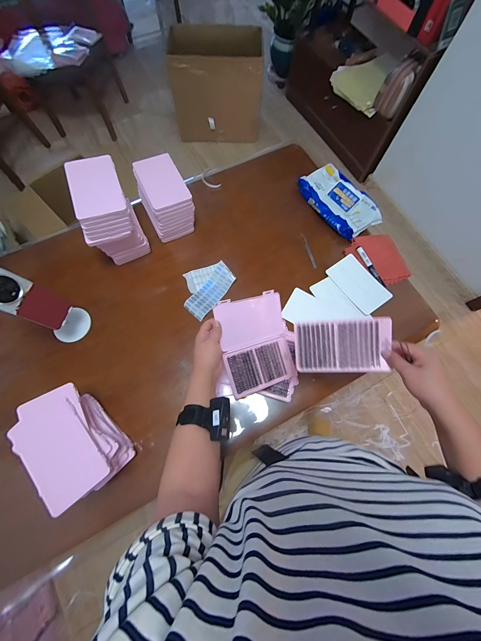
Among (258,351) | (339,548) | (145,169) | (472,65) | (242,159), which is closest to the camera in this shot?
(339,548)

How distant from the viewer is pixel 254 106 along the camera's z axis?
72.18 inches

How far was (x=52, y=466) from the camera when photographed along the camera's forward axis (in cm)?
49.0

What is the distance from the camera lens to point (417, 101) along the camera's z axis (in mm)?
1431

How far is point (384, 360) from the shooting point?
49.5 cm

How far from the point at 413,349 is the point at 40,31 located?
2.909 meters

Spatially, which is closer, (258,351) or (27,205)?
(258,351)

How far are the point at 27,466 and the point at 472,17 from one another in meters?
2.153

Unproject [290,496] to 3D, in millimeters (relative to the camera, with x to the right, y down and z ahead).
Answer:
(58, 201, 303)

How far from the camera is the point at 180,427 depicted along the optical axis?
0.465 metres

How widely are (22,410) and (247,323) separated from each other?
19.32 inches

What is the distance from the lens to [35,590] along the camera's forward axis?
3.616 feet

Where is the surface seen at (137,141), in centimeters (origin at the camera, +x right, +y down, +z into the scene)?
(-84.9, -148.1, 219.5)

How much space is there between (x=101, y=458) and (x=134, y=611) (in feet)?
1.199

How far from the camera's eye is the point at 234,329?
2.058 feet

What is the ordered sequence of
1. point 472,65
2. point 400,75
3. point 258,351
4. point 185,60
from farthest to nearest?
point 185,60 > point 400,75 > point 472,65 > point 258,351

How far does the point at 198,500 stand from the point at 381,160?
2.160 m

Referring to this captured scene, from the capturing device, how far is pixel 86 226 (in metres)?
0.607

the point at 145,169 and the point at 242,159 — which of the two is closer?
the point at 145,169

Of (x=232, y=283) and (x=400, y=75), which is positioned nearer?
(x=232, y=283)

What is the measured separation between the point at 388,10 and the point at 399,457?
2289mm

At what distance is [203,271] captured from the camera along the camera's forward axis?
0.795m

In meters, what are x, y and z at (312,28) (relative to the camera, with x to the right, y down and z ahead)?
(0.479, -1.932, 1.757)
